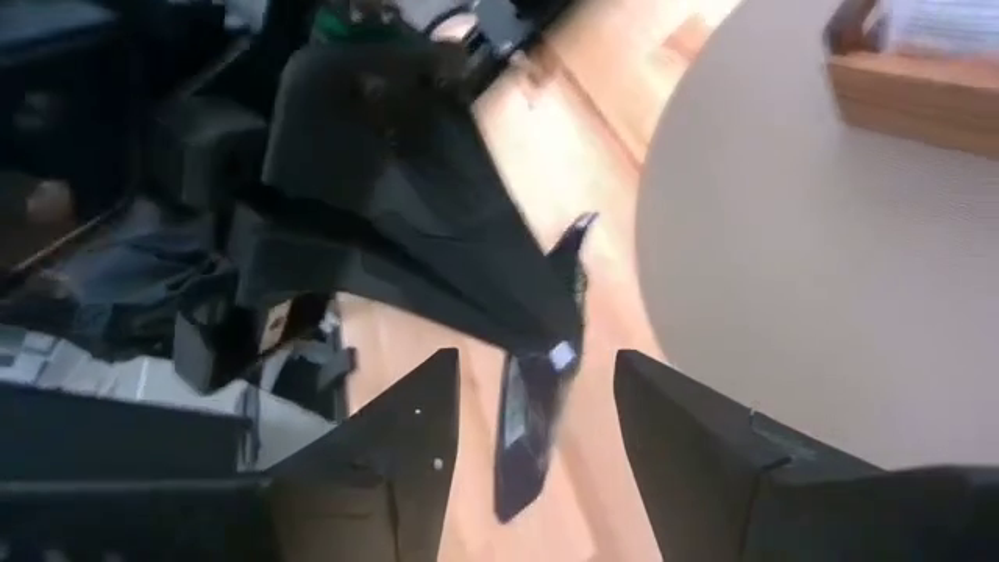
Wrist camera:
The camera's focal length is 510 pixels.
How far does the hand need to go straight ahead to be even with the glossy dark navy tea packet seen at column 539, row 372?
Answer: 8 millimeters.
